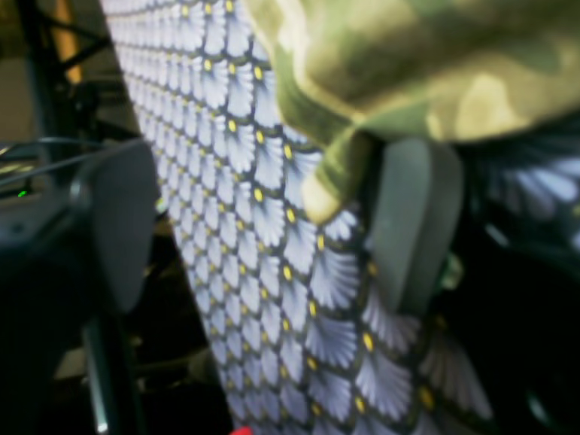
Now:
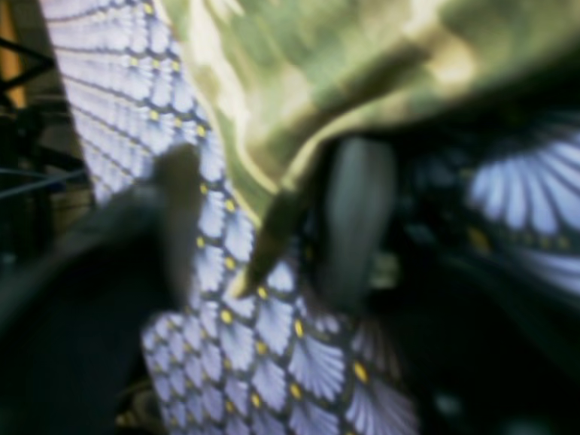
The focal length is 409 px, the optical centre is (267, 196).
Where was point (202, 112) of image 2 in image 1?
[261, 51]
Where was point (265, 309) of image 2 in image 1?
[332, 262]
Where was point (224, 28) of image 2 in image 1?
out of view
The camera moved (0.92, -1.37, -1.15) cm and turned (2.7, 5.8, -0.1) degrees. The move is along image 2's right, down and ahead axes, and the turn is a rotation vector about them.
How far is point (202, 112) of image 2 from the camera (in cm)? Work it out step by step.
Match in image 1: (261, 51)
Lens distortion: small
Corrected for the turn = (261, 51) rotated by (-2.7, -5.8, 0.1) degrees = (220, 71)
Parallax in y = 71 − 112 = -41 px
Pixels from centre = 71 − 196 = -125 px
Depth = (focal length × move down − pixels from centre × move ahead) ÷ parallax = (409 × (-1.37) − (-125) × (-1.15)) ÷ (-41) = (-560.33 − 143.75) ÷ (-41) = -704.08 ÷ (-41) = 17.2 cm
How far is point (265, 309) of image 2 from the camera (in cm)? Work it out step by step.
Match in image 1: (332, 262)
Lens distortion: small
Corrected for the turn = (332, 262) rotated by (-2.7, -5.8, 0.1) degrees = (290, 281)
Parallax in y = 281 − 309 = -28 px
Pixels from centre = 281 − 196 = 85 px
Depth = (focal length × move down − pixels from centre × move ahead) ÷ parallax = (409 × (-1.37) − 85 × (-1.15)) ÷ (-28) = (-560.33 − (-97.75)) ÷ (-28) = -462.58 ÷ (-28) = 16.5 cm
